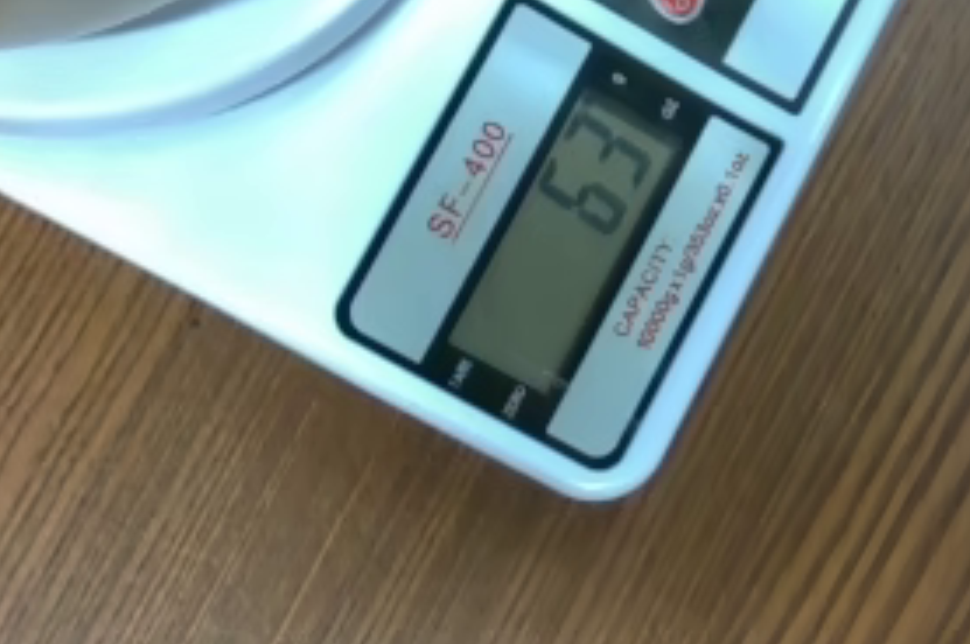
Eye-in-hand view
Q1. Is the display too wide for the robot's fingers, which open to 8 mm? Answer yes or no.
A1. yes

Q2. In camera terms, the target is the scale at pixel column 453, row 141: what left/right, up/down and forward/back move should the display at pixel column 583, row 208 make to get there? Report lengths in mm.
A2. 23 mm left, 11 mm up, 2 mm back

